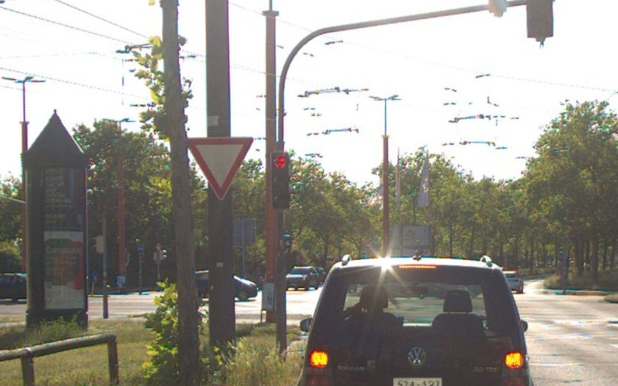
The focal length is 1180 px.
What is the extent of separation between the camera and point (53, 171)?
101 ft

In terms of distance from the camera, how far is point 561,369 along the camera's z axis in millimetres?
18988

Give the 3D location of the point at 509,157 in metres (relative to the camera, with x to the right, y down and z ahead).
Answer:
(6.91, -1.19, 40.35)

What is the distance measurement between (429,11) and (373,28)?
1004 mm

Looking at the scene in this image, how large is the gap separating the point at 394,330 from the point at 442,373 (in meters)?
1.77

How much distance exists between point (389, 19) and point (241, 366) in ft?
20.2

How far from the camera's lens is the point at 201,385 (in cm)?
1224

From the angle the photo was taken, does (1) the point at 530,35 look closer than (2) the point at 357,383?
No

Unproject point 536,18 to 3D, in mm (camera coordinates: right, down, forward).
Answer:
(3264, -2388, 16836)

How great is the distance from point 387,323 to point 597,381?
27.0 feet

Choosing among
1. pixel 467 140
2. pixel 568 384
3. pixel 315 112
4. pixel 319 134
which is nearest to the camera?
pixel 568 384

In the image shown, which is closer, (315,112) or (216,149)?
(216,149)

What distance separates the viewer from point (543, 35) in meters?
16.9

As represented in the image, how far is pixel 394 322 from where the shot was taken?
9803mm

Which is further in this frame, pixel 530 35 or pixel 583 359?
pixel 583 359

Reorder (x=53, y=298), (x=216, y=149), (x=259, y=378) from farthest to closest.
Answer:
(x=53, y=298) > (x=216, y=149) > (x=259, y=378)

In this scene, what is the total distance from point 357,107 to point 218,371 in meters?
20.1

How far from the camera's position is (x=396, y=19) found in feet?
58.3

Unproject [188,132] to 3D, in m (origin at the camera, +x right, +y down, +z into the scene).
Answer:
(-1.26, -0.60, 12.68)

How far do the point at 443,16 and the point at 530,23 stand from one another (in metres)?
1.39

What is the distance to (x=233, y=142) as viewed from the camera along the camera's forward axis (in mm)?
14715

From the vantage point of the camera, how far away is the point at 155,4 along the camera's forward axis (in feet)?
42.0

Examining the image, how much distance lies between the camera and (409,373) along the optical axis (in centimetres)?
791
